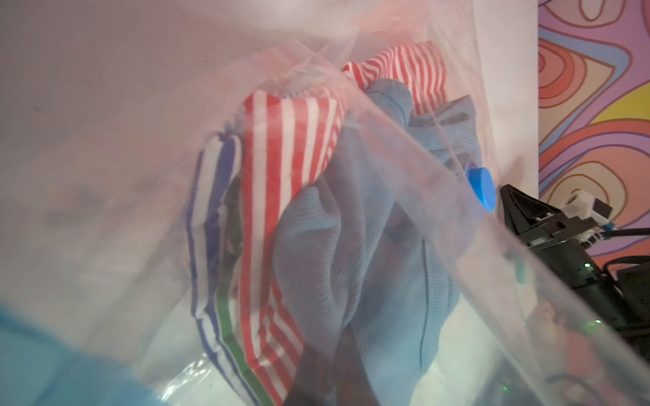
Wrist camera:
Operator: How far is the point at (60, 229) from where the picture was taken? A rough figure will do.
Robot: It's 11 cm away.
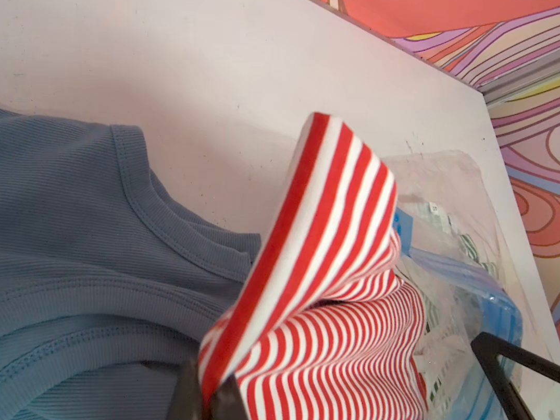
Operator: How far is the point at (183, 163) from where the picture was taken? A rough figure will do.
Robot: It's 26 cm away.
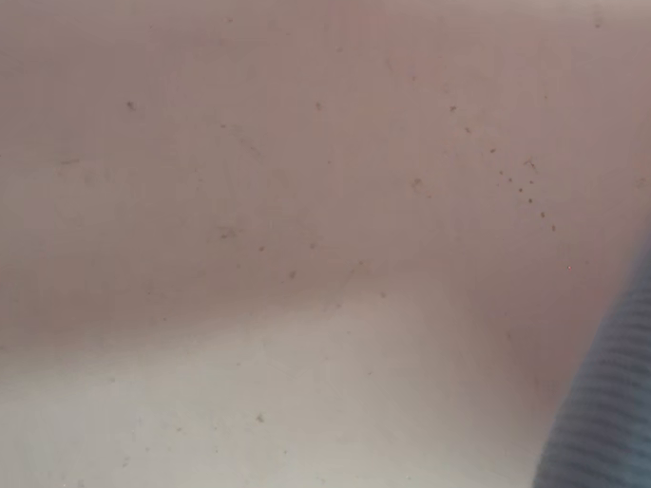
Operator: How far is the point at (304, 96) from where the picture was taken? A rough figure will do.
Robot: It's 16 cm away.
